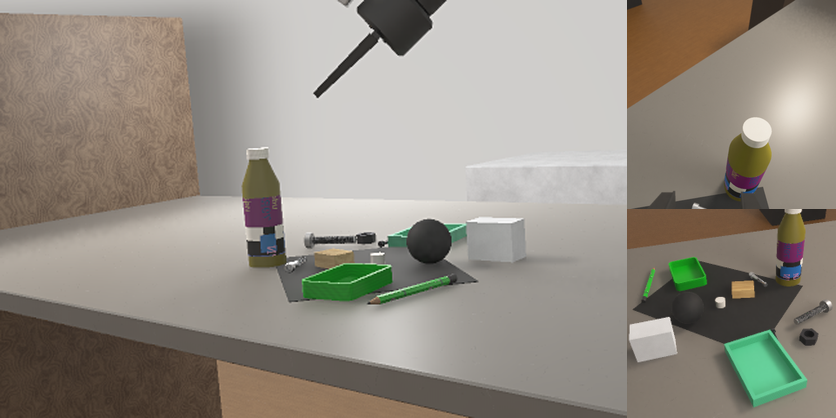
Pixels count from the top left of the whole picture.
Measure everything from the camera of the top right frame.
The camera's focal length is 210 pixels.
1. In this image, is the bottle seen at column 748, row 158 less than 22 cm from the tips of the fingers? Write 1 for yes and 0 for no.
1
